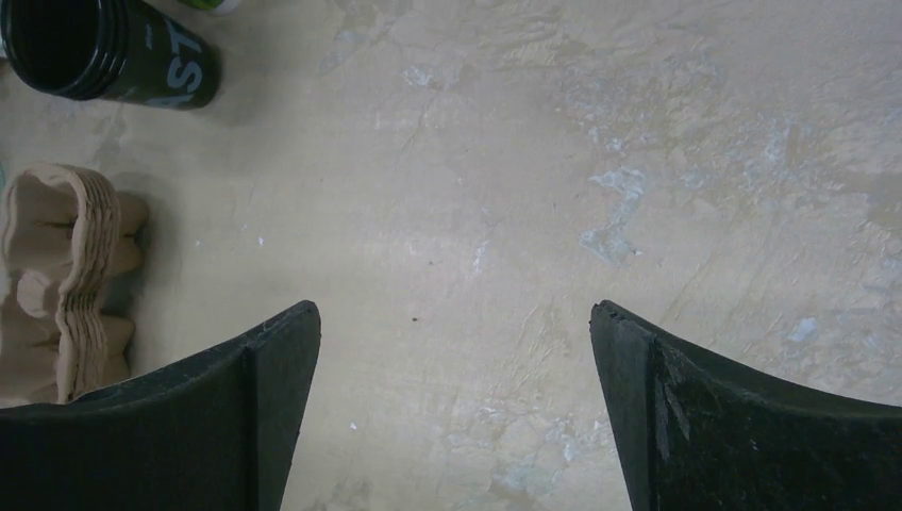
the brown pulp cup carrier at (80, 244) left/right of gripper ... left
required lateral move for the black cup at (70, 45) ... left
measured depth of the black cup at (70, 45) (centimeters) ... 33.1
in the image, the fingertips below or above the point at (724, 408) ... above
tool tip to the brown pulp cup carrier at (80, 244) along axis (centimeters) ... 15.0
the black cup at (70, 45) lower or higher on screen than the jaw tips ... higher
